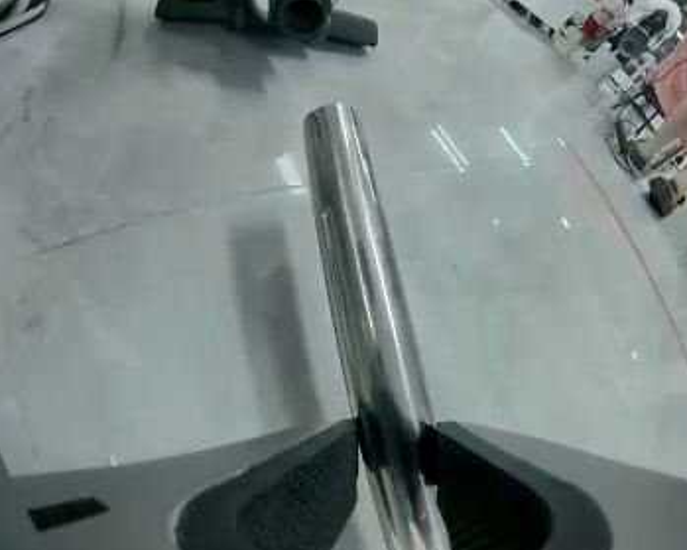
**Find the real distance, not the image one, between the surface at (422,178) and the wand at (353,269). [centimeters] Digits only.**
19.7

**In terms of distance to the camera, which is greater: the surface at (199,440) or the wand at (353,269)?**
surface at (199,440)

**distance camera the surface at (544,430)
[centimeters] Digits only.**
19.8

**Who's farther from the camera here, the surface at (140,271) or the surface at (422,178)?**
surface at (422,178)

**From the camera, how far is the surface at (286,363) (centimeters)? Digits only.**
16.9

